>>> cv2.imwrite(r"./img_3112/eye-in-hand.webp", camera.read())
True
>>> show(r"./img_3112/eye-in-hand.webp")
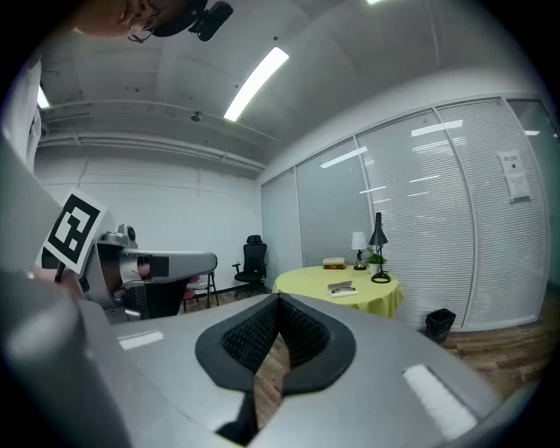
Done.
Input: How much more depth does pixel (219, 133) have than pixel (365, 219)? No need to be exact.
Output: 3 ft
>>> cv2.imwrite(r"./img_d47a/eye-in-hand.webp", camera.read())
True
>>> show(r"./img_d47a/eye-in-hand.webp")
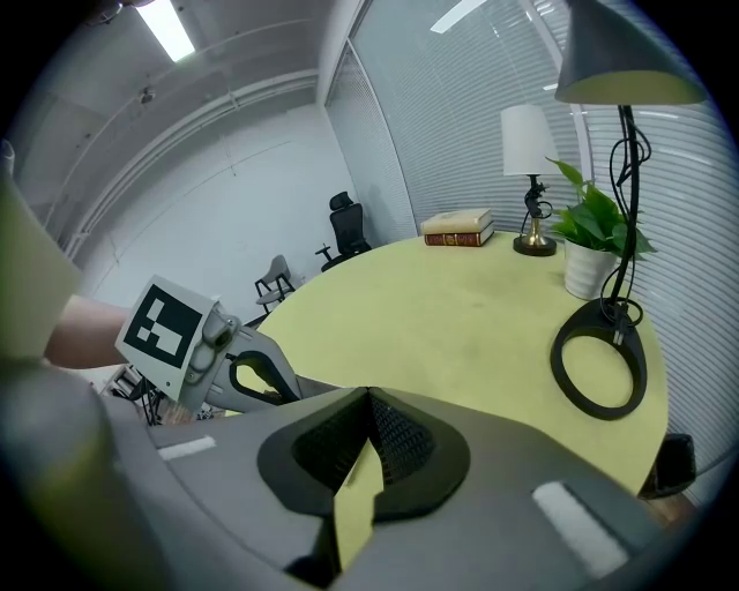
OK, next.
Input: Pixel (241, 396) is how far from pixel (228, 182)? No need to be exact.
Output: 9 ft
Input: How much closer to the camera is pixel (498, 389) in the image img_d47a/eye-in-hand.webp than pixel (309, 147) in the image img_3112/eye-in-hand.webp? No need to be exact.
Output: 6 ft
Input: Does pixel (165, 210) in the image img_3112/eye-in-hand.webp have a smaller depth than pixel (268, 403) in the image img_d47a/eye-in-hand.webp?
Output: no
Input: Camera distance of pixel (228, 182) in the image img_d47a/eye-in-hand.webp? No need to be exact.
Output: 5 ft
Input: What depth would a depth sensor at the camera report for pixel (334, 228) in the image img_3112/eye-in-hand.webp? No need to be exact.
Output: 6 ft
